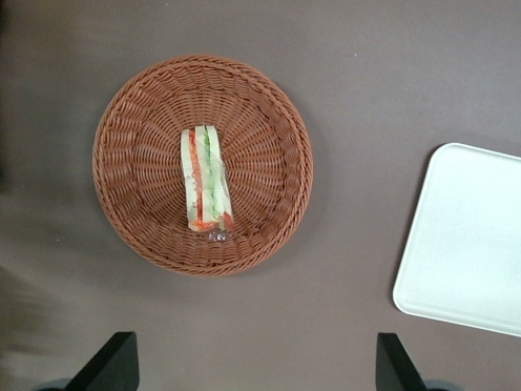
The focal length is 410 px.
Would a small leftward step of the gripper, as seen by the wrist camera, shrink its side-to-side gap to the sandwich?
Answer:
yes
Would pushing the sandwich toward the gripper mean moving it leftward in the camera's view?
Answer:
no
